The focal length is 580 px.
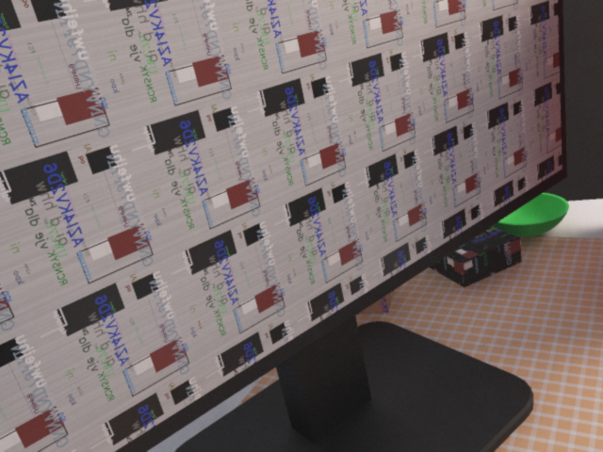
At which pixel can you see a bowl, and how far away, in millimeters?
(534, 214), 650 millimeters

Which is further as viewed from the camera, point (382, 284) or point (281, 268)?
point (382, 284)

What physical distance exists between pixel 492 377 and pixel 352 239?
15.4 cm

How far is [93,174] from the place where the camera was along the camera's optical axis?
258 millimetres

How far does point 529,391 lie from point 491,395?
0.084 feet

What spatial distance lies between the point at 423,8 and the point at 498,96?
4.13 inches

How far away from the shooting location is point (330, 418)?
395 millimetres

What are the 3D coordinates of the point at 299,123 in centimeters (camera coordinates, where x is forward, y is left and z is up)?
(32.0, 0.1, 5.6)

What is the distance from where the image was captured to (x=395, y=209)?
38.1 cm

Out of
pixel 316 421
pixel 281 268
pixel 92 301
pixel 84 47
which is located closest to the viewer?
pixel 84 47

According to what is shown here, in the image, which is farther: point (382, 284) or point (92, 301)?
point (382, 284)

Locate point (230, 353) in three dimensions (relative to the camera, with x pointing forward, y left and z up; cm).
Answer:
(32.0, 3.9, -7.0)

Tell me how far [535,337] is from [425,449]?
0.503 feet

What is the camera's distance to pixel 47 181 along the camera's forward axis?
24.7 cm

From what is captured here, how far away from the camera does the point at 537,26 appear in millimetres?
444

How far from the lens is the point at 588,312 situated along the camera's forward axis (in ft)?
1.555

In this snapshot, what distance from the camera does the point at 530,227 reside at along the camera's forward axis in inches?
23.15

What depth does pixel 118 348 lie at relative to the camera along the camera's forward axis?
0.280m
